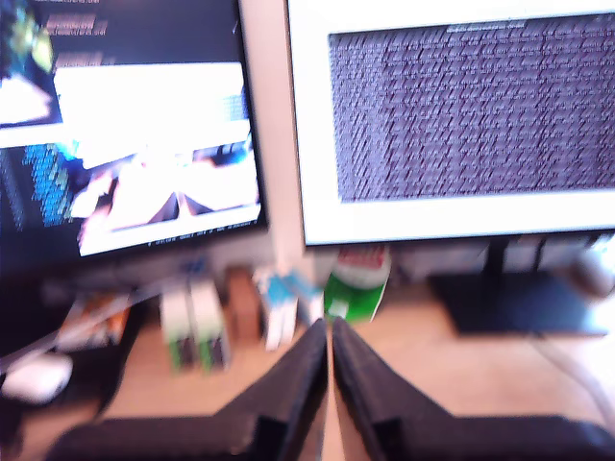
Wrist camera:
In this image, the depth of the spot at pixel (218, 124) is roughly 53cm.
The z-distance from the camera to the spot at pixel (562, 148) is 50cm.
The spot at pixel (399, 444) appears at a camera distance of 6cm.
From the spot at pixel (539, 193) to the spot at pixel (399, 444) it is 52cm.
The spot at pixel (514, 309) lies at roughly 58cm from the camera.
